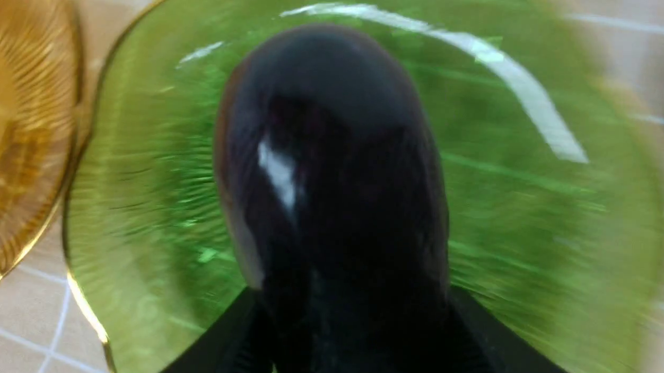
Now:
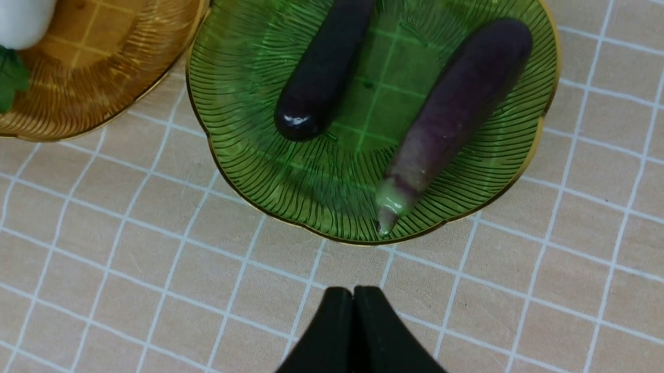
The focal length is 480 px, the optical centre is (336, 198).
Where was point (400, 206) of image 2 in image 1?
out of view
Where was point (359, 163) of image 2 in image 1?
hidden
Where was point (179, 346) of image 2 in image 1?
out of view
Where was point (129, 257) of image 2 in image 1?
out of view
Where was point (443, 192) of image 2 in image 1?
out of view
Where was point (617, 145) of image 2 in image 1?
out of view
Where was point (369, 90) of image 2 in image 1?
hidden
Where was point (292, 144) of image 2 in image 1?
hidden
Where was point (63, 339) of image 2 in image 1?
out of view
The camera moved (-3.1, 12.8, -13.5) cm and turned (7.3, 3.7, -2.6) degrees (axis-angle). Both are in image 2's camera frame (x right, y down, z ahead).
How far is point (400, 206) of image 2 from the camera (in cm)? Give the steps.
Same point in image 1: out of view, so can't triangulate
Estimated depth ≈ 31.9 cm
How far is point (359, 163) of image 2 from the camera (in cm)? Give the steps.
Same point in image 1: hidden, so can't triangulate
Estimated depth ≈ 36.3 cm
